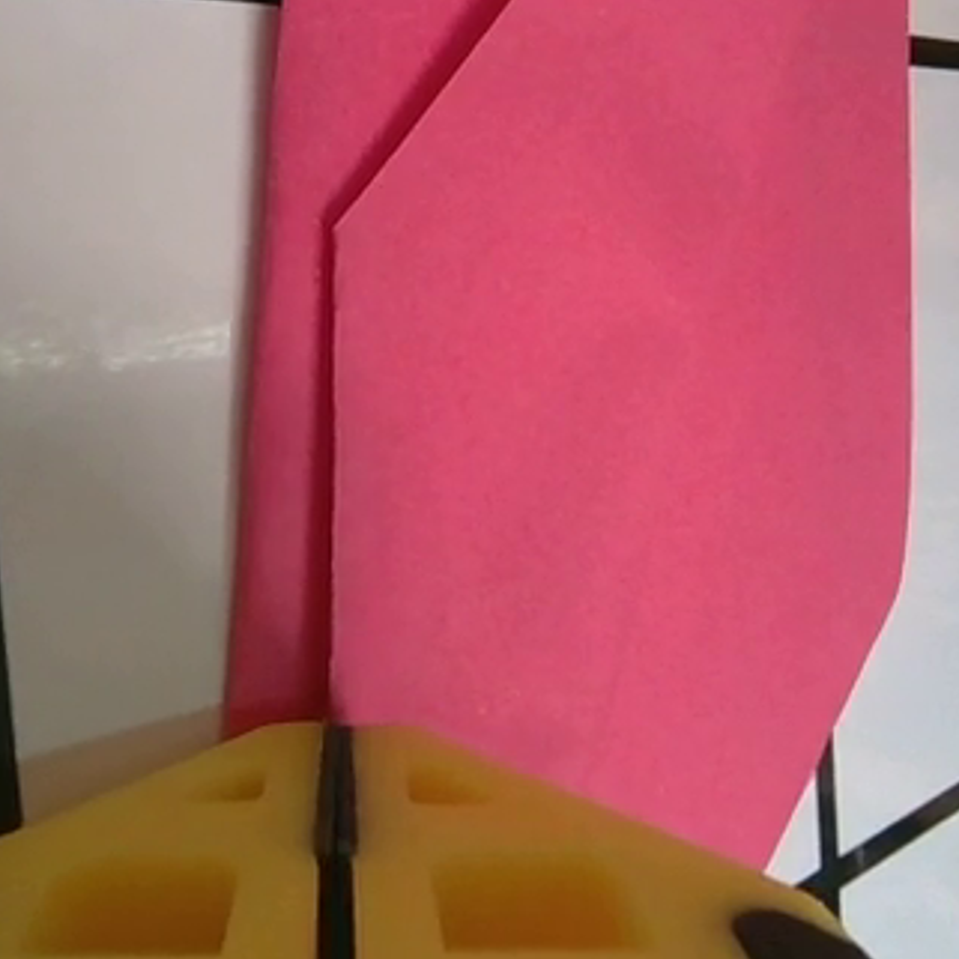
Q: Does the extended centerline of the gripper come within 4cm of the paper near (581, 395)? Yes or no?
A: Yes.
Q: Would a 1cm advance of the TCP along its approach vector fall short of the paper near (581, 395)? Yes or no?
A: Yes.
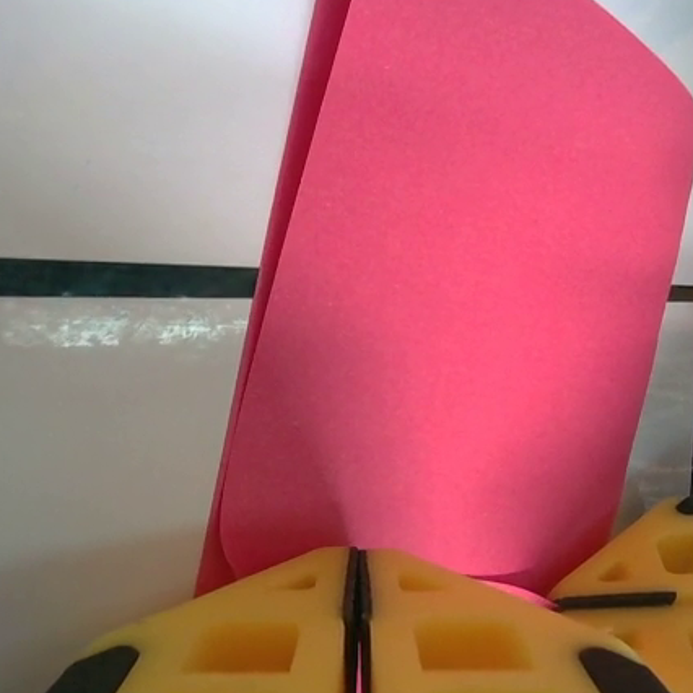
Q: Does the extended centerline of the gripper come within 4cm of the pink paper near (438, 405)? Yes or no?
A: Yes.
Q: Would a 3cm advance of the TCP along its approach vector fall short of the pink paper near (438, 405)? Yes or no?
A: No.
